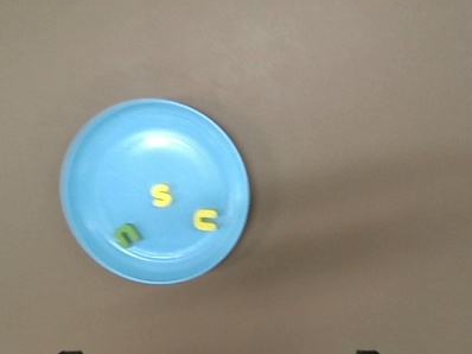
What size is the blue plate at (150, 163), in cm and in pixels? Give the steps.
Real size ≈ 19.9 cm
Edges: (61, 191), (249, 191)
Apparent size = 249 − 61 = 188 px
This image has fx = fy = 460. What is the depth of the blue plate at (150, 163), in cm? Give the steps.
Distance from the camera = focal length × real size ÷ apparent size = 460 × 19.9 ÷ 188 = 48.7 cm
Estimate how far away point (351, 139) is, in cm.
49.1
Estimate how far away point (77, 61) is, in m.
0.484
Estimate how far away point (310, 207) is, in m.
0.503
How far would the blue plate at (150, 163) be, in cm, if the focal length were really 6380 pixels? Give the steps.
Distance from the camera = focal length × real size ÷ apparent size = 6380 × 19.9 ÷ 188 = 675.3 cm
